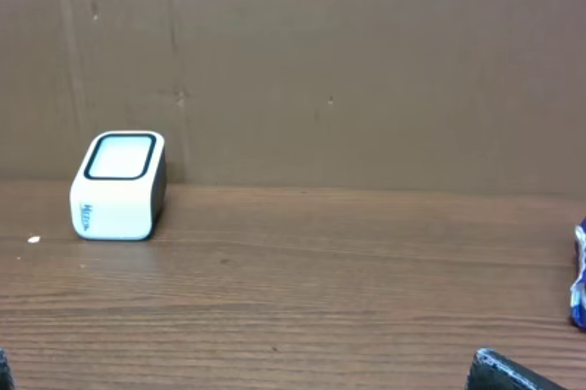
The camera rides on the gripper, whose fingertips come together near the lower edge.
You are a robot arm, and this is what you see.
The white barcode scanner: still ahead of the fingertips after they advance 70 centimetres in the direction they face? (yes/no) no
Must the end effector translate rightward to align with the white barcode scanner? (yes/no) no
